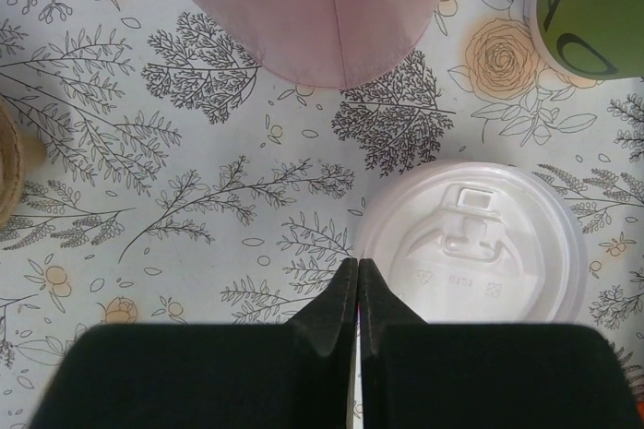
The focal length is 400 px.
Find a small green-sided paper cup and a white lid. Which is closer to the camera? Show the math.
Small green-sided paper cup: at (613, 31), depth ≈ 13.6 cm
White lid: at (469, 234), depth ≈ 16.4 cm
Compare the depths: 13.6 < 16.4
Closer: small green-sided paper cup
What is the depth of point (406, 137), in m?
0.20
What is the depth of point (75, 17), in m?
0.19
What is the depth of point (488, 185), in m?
0.16
